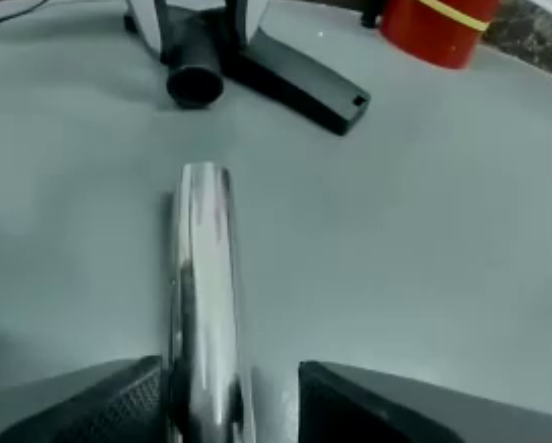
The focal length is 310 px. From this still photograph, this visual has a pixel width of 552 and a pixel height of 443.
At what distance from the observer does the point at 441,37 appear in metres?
0.317

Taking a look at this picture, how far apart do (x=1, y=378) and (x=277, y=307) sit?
0.142 m

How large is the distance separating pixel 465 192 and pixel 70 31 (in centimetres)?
42.7

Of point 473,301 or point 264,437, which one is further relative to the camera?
point 473,301

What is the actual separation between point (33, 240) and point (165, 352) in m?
0.101

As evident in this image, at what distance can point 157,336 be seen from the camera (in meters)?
0.133

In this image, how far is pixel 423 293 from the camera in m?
0.171

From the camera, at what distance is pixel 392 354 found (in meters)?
0.149

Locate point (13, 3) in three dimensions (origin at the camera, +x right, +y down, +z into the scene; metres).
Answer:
(-0.399, -0.345, 0.306)

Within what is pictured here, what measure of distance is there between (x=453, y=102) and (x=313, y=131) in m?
0.185

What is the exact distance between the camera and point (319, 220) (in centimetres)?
18.5

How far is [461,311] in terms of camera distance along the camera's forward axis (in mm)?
169

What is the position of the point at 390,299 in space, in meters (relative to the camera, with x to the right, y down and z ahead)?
(0.064, 0.043, 0.165)

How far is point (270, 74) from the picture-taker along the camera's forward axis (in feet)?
0.735

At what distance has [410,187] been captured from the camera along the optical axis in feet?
0.701

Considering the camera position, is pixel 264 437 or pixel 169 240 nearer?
pixel 264 437

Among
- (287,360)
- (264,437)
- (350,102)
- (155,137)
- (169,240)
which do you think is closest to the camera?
(264,437)
